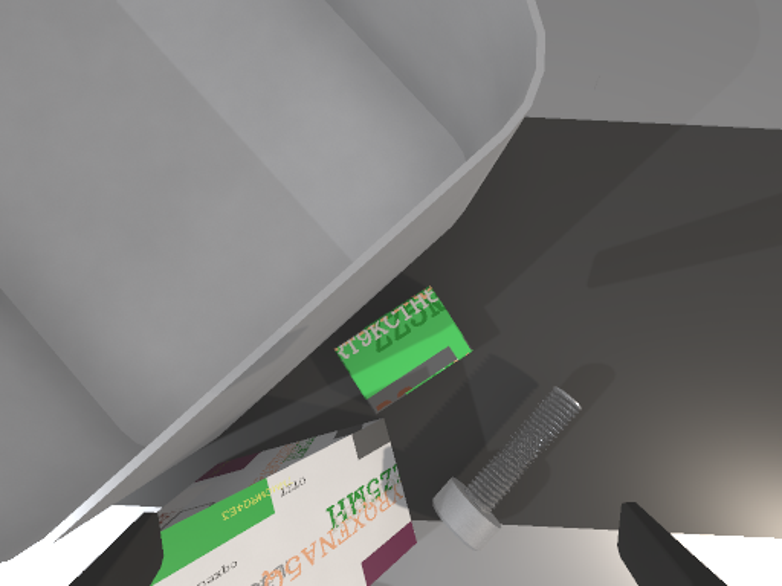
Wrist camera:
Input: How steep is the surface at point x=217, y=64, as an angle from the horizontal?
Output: about 0°
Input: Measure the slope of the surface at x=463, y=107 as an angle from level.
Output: about 90°
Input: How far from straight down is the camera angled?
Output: about 4°
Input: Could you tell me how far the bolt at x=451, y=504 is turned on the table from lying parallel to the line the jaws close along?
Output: about 46°
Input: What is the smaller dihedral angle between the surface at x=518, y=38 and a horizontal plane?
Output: about 90°
